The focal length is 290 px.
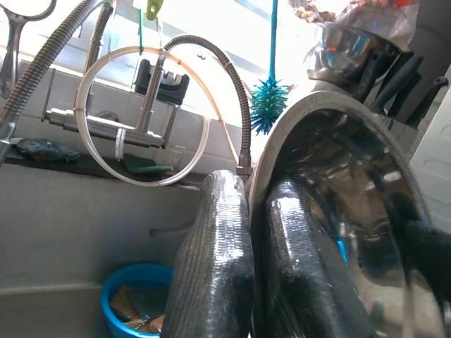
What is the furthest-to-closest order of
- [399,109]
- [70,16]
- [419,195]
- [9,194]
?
[399,109] → [9,194] → [70,16] → [419,195]

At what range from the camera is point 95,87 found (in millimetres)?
460

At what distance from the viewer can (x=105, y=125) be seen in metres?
0.433

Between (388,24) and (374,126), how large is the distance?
44.0 centimetres

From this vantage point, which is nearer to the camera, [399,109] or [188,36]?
[188,36]

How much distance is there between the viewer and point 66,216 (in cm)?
44.2

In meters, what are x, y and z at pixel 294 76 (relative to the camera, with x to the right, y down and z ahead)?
(0.145, -0.199, 0.602)

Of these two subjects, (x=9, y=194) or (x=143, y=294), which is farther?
(x=143, y=294)

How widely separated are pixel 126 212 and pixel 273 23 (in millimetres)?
407

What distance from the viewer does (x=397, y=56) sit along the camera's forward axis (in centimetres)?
47.6

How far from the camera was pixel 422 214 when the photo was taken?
0.136 meters

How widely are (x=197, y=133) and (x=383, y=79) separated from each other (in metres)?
0.355

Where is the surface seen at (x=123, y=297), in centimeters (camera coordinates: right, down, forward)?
(-18.0, 22.3, 47.7)

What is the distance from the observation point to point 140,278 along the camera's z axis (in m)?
0.517

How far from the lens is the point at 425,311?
13.4 cm

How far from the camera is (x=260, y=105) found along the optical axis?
16.30 inches

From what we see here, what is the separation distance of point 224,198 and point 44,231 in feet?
1.554
